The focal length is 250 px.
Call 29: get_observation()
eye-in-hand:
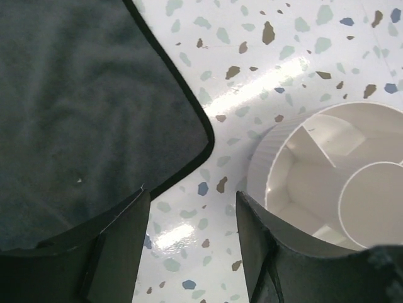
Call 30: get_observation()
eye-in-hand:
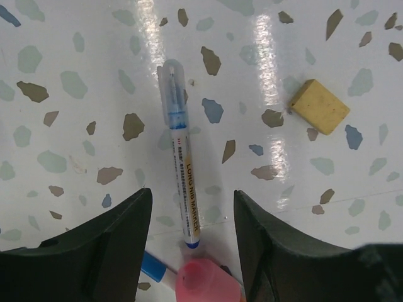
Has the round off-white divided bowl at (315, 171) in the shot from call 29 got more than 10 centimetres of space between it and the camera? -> yep
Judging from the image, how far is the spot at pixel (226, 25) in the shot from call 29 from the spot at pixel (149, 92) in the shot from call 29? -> 11 centimetres
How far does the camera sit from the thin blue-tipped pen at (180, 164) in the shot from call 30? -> 17 centimetres
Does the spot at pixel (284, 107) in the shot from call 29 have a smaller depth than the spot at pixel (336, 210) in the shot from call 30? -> nope
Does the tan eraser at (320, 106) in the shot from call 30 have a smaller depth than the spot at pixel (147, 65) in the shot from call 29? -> yep
